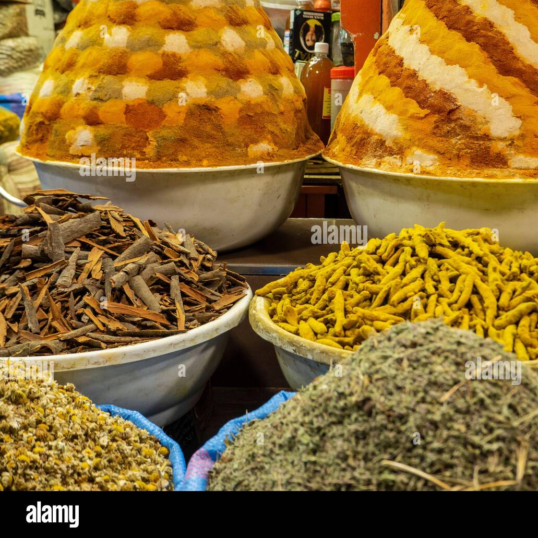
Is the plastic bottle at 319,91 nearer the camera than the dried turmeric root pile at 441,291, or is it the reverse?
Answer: the dried turmeric root pile
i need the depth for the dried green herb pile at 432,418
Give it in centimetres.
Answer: 72.4 centimetres
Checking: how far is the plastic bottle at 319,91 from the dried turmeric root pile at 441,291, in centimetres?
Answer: 81.2 centimetres
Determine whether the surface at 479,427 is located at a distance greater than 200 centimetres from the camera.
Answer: no
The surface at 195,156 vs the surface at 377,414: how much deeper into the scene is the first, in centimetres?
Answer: 53.3 centimetres
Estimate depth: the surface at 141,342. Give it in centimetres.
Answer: 100.9 centimetres
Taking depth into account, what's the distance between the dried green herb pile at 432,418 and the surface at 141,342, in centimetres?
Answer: 39.2 centimetres
